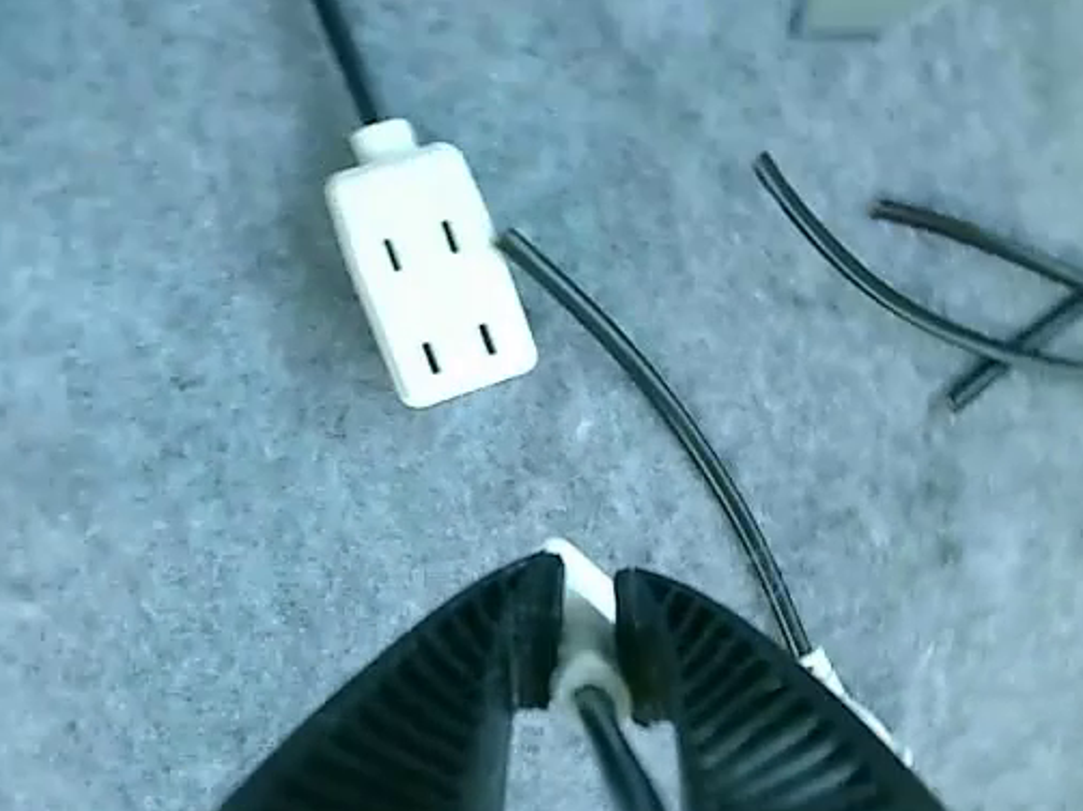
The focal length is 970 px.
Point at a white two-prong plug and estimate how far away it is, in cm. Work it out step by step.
Position in the image: (412, 220)
Endpoints: (375, 123), (473, 390)
Size in the image = √((473 − 375)² + (390 − 123)²) = 284 px
True size ≈ 5.6 cm
Distance = focal length × true size ÷ size in the image = 970 × 5.6 ÷ 284 = 19.1 cm
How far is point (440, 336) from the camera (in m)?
0.193
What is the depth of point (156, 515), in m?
0.204
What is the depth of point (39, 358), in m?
0.194
